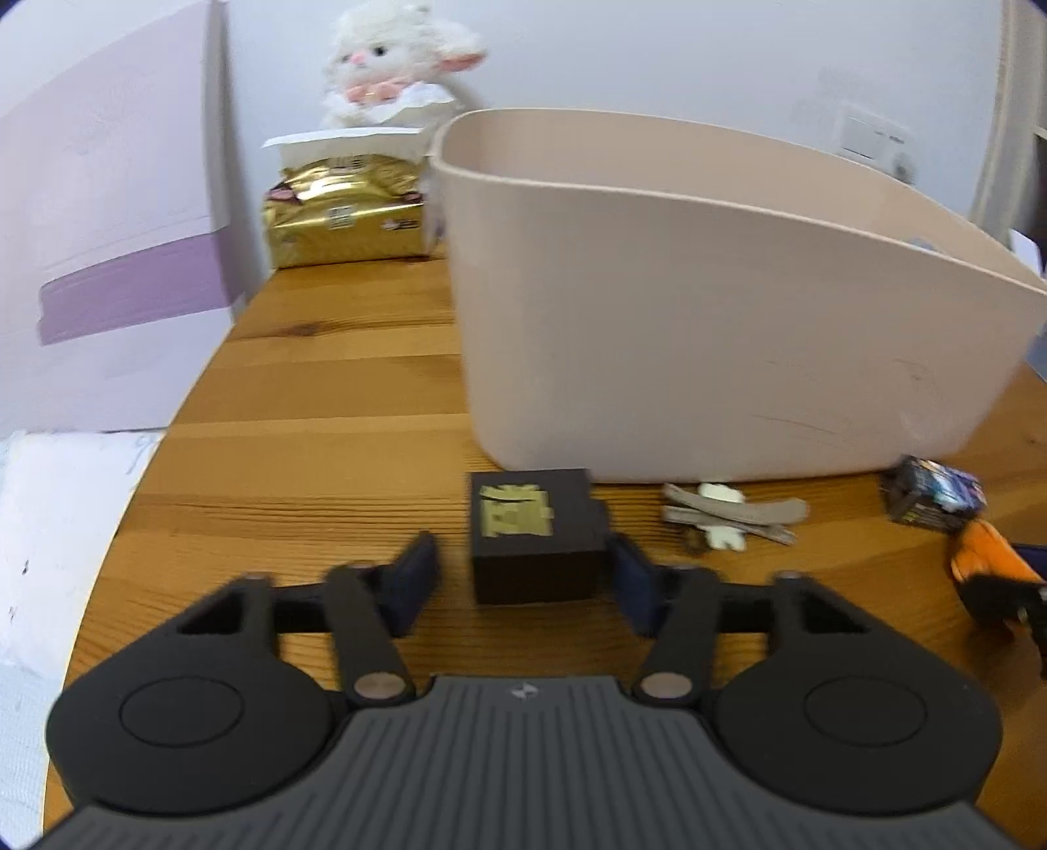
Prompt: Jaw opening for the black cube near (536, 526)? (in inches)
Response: Roughly 1.5in.

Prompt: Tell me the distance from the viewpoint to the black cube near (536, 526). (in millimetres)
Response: 136mm, roughly.

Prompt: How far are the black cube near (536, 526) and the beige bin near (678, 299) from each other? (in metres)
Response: Around 0.073m, point to point.

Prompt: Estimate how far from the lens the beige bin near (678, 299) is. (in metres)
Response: About 0.119m.

